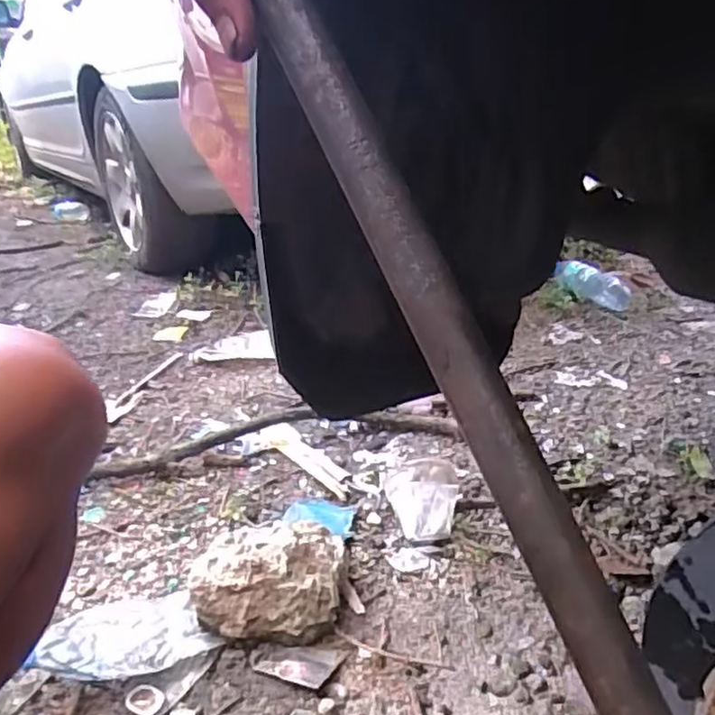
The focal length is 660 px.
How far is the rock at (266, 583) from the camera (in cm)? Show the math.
Edges: (187, 580), (343, 580)
Physical span ≈ 18.2 cm
Span in the image = 343 - 187 = 156 px
Depth = focal length × physical span / span in the image = 660 × 18.2 / 156 = 77.0 cm
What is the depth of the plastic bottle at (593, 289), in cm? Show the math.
Edges: (555, 270), (632, 301)
Physical span ≈ 20.9 cm
Span in the image = √((632 - 555)² + (301 - 270)²) = 83 px
Depth = focal length × physical span / span in the image = 660 × 20.9 / 83 = 166.2 cm
